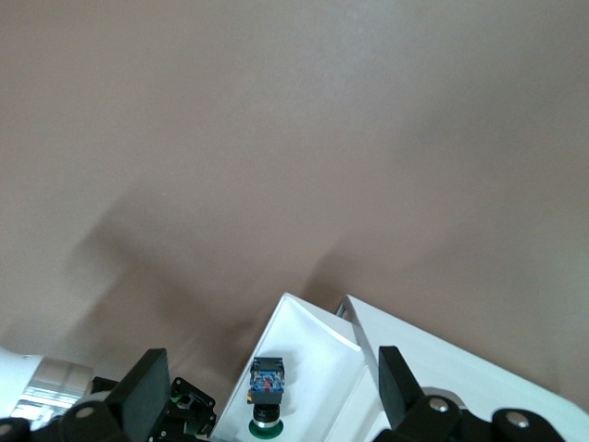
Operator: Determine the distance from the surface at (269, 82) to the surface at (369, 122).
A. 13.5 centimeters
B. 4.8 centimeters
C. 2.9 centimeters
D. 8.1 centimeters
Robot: A
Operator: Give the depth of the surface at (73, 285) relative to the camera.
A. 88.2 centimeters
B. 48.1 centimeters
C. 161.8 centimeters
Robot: B
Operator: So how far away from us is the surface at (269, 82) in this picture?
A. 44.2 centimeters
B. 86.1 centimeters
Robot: A
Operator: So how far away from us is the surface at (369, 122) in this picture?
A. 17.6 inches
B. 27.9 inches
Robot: A
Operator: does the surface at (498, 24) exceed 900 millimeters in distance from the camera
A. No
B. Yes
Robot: A
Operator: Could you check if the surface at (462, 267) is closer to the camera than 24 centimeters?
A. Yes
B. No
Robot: B
